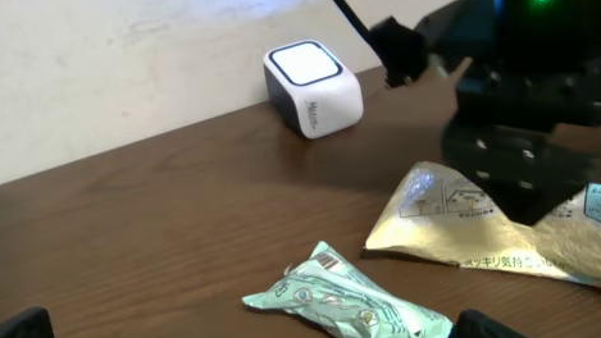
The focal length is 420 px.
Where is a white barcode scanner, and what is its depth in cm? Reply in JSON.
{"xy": [314, 90], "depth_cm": 47.7}
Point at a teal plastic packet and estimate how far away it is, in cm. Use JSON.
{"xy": [394, 332], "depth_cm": 24.1}
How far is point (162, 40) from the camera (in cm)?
54.0
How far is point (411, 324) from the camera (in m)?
0.24
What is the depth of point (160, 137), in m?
0.58
